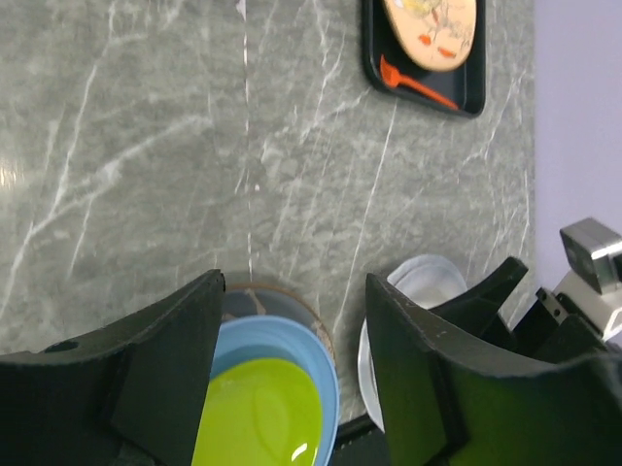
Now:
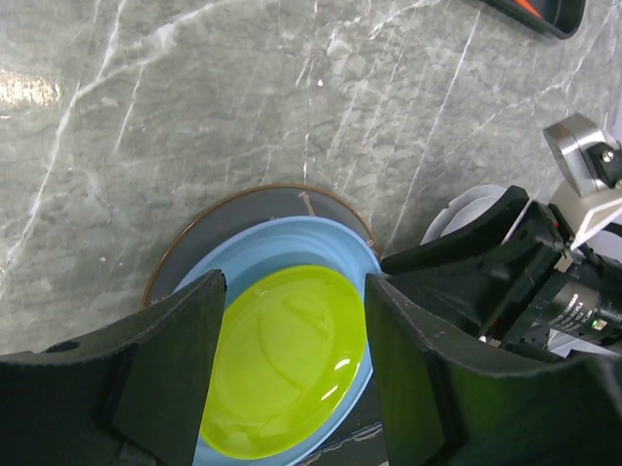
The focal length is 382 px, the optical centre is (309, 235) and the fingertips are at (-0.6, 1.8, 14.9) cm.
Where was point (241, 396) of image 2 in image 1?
out of view
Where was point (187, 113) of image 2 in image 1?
[134, 232]
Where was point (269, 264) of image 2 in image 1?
[229, 357]
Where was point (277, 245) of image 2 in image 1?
[233, 341]
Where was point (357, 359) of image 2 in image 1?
[314, 444]
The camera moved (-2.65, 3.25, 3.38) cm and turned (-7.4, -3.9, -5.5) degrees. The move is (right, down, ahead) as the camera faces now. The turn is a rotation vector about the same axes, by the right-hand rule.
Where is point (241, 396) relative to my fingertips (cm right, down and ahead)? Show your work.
In image 1: out of view, so can't triangulate
Depth: about 27.5 cm
Right of the camera = (x - centre x) * depth / focal length = (241 - 309) * 27.5 / 382 = -4.9 cm
Down from the camera = (y - centre y) * depth / focal length = (396 - 235) * 27.5 / 382 = 11.6 cm
From the fingertips = (right, down, depth) - fingertips = (-4.9, 11.6, 27.5) - (-0.6, 1.8, 14.9) = (-4.3, 9.8, 12.6) cm
If I closed now, would that point be between the fingertips? no
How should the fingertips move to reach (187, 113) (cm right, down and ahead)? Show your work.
In image 1: (134, 232)
Lens distortion: small
Without the rotation = (134, 232) rotated by (7.4, 3.9, 5.5) degrees = (166, 168)
Disparity in y = 168 - 113 = 55 px
Pixels from centre = 168 - 235 = -67 px
Depth = (focal length * move down - pixels from centre * move ahead) / disparity = (382 * 3.25 - (-67) * 3.38) / 55 = (1241.5 - (-226.46)) / 55 = 1467.96 / 55 = 26.7 cm
Right of the camera = (x - centre x) * depth / focal length = (187 - 309) * 26.7 / 382 = -8.5 cm
Down from the camera = (y - centre y) * depth / focal length = (113 - 235) * 26.7 / 382 = -8.5 cm
From the fingertips = (right, down, depth) - fingertips = (-8.5, -8.5, 26.7) - (-0.6, 1.8, 14.9) = (-7.9, -10.3, 11.8) cm
If I closed now, would that point be between the fingertips? no
